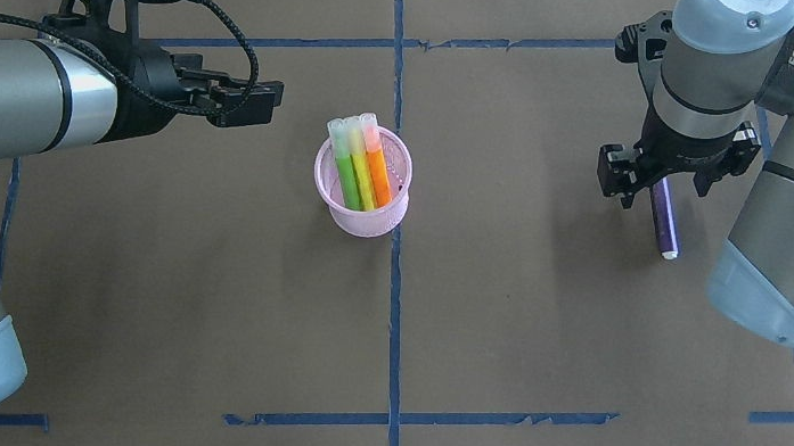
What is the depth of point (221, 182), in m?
0.836
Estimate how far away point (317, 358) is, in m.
0.776
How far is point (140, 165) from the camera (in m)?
0.848
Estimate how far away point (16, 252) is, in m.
0.815
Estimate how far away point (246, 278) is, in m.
0.805
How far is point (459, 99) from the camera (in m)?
0.876
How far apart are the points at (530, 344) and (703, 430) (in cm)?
17.9
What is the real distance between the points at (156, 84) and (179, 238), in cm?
29.0
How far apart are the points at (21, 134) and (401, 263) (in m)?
0.417
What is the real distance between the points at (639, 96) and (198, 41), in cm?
49.6
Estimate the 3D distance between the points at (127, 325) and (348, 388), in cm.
22.8
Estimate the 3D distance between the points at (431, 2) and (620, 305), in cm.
39.2
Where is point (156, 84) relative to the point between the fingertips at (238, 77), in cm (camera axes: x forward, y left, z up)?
-14.2, 2.7, -1.6
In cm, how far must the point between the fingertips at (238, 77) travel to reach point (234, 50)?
17.7
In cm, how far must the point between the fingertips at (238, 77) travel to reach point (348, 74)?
19.2
